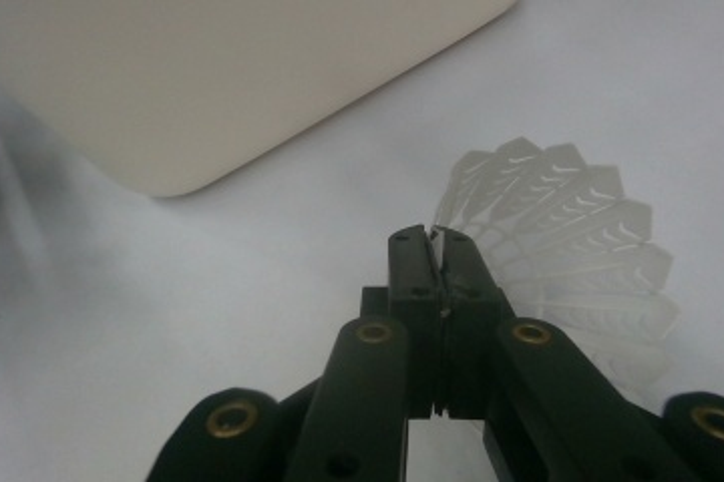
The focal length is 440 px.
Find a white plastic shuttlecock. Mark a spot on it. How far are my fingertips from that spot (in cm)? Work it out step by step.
Where the fingertips would meet: at (418, 265), depth ≈ 11.2 cm
White plastic shuttlecock: at (554, 225), depth ≈ 15.8 cm
Ahead = object depth - fingertip depth = 15.8 - 11.2 = 4.6 cm
Right of the fingertips ≈ 5.3 cm
Down from the fingertips ≈ -1.2 cm
Total distance = √(ahead² + right² + down²) = √(4.6² + 5.3² + (-1.2)²) = 7.1 cm
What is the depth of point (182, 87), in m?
0.152
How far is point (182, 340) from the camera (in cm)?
17.6
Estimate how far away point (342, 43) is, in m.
0.180
